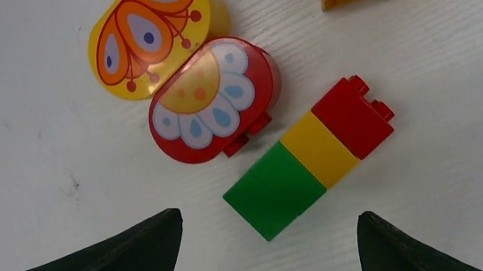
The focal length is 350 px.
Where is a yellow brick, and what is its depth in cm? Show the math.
Pixel: (310, 141)
Edges: (294, 125), (344, 175)
Apparent span = √((344 - 294)² + (175 - 125)²) = 71 px
True span ≈ 3.0 cm
Distance = focal length × true span / apparent span = 350 × 3.0 / 71 = 14.8 cm
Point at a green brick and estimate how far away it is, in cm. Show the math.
Pixel: (266, 212)
Edges: (237, 182), (284, 227)
Apparent span = √((284 - 237)² + (227 - 182)²) = 65 px
True span ≈ 3.0 cm
Distance = focal length × true span / apparent span = 350 × 3.0 / 65 = 16.2 cm
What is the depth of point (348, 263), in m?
0.19
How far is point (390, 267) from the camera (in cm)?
10.4
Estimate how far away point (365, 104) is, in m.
0.14
